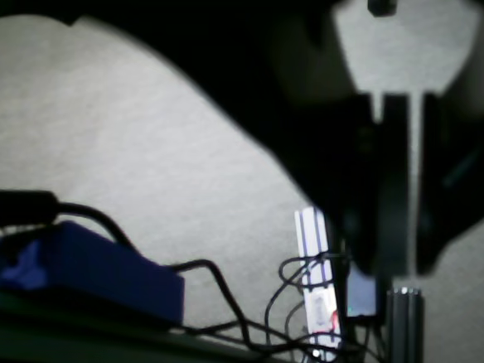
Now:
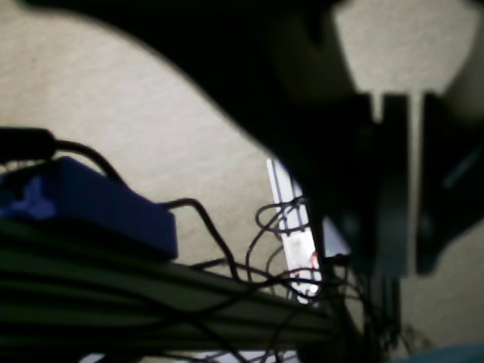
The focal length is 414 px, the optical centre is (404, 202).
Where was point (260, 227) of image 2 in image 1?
[283, 280]
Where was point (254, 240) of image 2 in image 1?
[276, 293]
